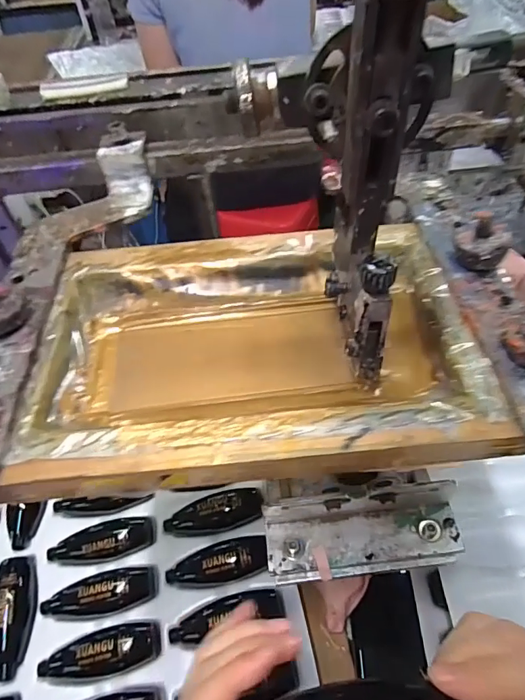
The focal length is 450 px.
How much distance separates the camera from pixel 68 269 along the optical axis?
0.29 metres

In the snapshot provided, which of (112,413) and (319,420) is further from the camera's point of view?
(112,413)

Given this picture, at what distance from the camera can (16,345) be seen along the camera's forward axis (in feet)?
0.81

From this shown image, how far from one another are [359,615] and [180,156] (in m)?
0.43

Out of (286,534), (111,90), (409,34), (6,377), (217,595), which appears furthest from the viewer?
(217,595)

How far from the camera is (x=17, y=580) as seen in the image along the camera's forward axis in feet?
1.45

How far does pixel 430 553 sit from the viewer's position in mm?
310

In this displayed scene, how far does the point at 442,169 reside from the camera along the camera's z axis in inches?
15.78

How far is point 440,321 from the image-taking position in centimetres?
24.3

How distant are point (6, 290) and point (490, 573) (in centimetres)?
41.3

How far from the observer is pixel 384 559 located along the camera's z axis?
1.023 ft

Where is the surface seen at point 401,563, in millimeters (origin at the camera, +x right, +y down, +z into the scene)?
(99, 154, 314)

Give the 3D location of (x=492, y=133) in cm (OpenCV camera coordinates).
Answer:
(17.5, -16.3, 34.2)

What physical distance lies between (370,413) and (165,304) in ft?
0.50

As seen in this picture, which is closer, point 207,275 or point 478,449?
point 478,449

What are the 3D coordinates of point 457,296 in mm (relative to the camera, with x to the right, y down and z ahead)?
(109, -29, 249)

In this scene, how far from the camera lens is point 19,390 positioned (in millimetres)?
227

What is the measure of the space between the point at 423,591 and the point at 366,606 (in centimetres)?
5.6

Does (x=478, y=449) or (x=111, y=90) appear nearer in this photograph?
(x=478, y=449)

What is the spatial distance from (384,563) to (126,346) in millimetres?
231

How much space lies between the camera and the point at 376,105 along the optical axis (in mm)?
167

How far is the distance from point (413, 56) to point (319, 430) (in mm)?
147

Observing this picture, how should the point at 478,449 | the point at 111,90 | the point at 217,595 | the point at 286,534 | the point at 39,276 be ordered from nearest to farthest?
the point at 478,449 → the point at 39,276 → the point at 286,534 → the point at 111,90 → the point at 217,595
